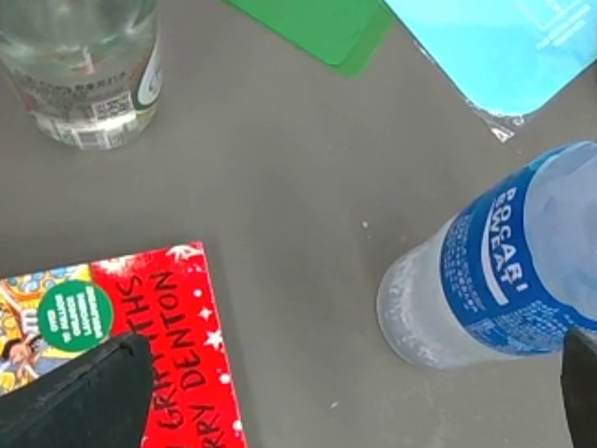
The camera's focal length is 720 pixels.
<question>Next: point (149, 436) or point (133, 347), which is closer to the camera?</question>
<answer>point (133, 347)</answer>
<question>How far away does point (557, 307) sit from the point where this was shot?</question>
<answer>~0.210 m</answer>
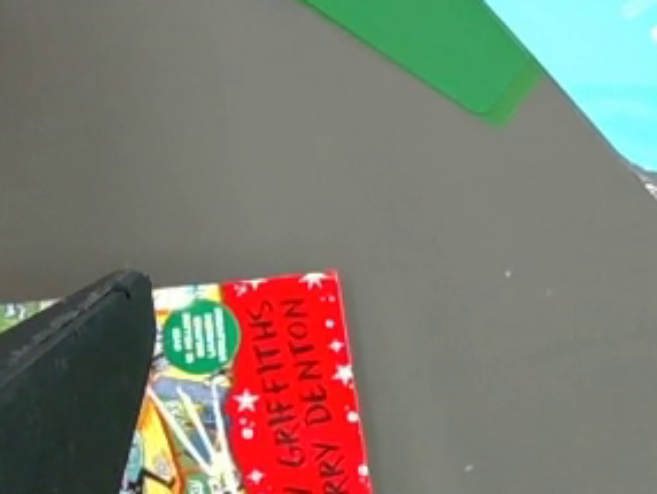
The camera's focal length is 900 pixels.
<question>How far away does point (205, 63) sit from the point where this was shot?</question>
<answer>~0.457 m</answer>
